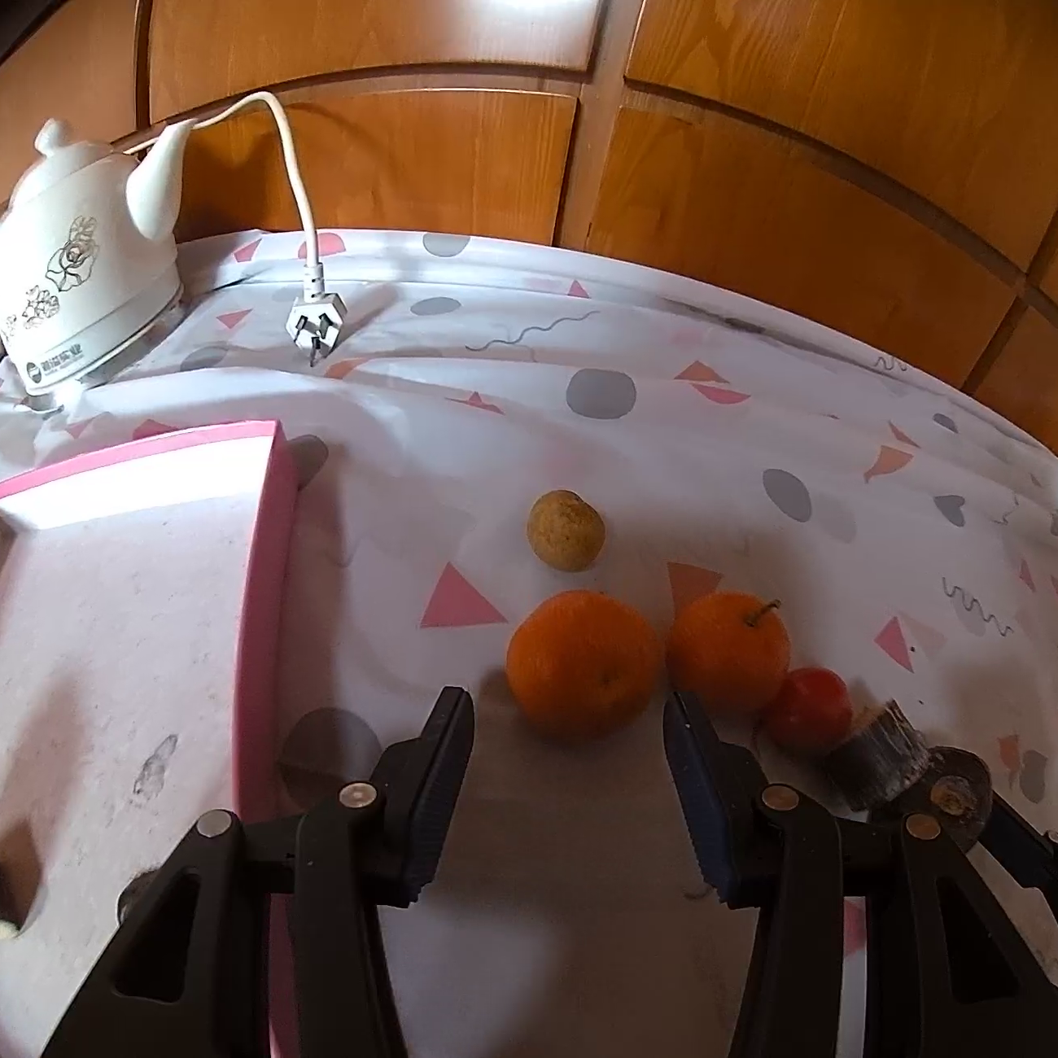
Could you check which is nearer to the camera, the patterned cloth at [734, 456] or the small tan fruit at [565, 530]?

the small tan fruit

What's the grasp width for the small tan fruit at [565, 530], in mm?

~27 mm

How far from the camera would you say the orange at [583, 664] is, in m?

~0.120 m

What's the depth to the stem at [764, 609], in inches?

~5.5 in

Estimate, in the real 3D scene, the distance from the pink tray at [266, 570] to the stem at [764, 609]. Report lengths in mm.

~145 mm

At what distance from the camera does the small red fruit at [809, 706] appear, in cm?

~13.8 cm

